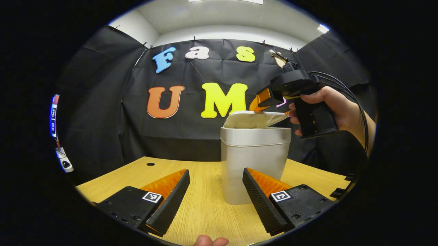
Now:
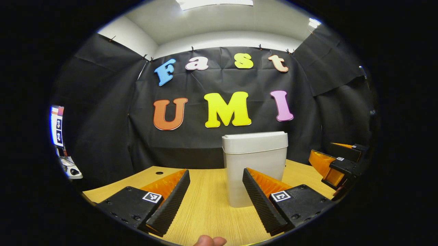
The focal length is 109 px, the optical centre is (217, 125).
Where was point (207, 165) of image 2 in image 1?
[200, 157]
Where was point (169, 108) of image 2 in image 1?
[165, 96]
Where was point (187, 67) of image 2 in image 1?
[186, 55]
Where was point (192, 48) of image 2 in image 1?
[194, 38]
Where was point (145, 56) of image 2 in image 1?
[144, 43]
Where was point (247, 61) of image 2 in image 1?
[249, 54]
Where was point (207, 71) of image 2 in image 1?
[207, 61]
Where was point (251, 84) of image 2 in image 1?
[251, 77]
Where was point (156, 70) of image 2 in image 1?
[154, 57]
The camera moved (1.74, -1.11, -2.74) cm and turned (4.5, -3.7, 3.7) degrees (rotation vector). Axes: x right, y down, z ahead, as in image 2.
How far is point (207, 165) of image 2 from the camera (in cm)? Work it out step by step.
Match in image 1: (200, 157)
Lens distortion: too large to triangulate
Depth: about 70.4 cm
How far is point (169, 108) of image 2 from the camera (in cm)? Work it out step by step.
Match in image 1: (165, 96)
Lens distortion: too large to triangulate
Depth: about 78.1 cm
